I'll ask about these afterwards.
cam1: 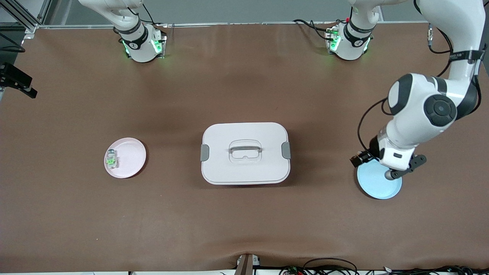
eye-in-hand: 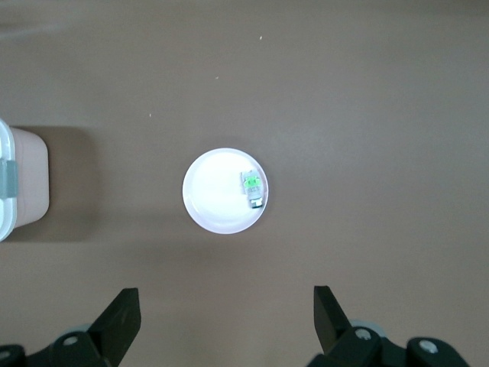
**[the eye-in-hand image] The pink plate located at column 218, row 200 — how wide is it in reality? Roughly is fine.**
Side to side, the width of the pink plate located at column 218, row 200 is about 18 cm.

